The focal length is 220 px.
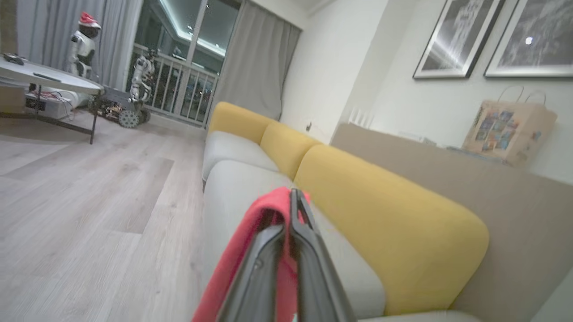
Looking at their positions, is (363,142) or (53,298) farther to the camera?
(363,142)

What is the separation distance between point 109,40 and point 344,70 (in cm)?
294.8

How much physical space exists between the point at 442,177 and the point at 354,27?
189.9cm

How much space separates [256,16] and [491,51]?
3.046 m

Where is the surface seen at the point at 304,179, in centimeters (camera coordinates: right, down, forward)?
(13.5, 13.5, 161.6)

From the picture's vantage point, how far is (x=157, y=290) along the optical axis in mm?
831

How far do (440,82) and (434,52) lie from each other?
0.294 m

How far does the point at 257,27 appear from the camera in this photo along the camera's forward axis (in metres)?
3.369

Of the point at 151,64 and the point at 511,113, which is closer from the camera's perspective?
the point at 511,113

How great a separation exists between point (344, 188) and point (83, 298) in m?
1.113

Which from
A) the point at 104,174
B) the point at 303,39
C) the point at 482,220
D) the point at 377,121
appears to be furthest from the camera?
the point at 303,39

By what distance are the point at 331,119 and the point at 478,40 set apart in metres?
1.159

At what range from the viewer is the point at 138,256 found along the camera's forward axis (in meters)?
0.953

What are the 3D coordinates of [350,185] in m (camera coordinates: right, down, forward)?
(0.324, 0.124, 1.132)

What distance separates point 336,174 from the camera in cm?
127.0

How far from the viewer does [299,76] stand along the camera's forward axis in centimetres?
321.2

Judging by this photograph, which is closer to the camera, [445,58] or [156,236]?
[156,236]

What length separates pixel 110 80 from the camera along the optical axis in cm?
292.1

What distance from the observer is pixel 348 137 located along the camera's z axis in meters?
1.800

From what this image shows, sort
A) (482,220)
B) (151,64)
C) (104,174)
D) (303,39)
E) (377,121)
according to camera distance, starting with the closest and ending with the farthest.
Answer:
(482,220), (104,174), (377,121), (151,64), (303,39)

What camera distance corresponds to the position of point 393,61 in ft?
6.715

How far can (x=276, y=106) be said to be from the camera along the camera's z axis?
355.9cm

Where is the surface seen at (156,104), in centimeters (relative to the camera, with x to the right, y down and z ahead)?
(-200.9, -87.3, 345.7)
